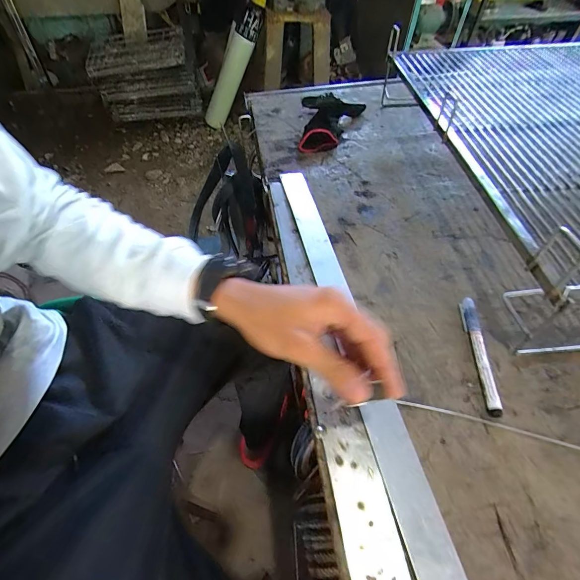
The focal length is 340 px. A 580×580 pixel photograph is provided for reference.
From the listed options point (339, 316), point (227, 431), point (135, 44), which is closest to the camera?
point (339, 316)

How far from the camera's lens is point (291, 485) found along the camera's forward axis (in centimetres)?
90.7

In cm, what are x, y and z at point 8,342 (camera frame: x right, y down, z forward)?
(-29.9, 5.6, 35.6)

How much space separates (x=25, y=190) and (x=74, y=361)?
218 mm

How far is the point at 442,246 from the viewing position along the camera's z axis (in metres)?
0.48

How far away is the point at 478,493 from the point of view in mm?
296

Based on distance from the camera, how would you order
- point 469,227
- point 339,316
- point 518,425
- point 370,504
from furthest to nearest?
point 469,227 → point 518,425 → point 370,504 → point 339,316

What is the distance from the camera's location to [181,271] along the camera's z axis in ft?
0.97

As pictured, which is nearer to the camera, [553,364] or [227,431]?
[553,364]

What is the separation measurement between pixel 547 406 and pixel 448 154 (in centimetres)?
45.1

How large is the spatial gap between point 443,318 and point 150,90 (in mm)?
2501

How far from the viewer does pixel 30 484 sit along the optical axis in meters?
0.33

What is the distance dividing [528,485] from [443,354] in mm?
133

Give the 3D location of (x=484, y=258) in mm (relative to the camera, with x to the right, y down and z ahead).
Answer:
(269, -43, 465)

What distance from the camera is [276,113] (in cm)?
72.2

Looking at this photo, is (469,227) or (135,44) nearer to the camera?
(469,227)

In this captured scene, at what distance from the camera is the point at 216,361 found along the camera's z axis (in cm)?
52.3

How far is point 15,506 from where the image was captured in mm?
309

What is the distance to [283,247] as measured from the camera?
1.563 ft

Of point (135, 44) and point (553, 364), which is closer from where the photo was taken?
point (553, 364)

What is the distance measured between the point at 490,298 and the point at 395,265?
122 mm

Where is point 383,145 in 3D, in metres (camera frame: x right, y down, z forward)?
(0.178, -0.275, 0.639)

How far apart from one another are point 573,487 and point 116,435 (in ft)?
1.50
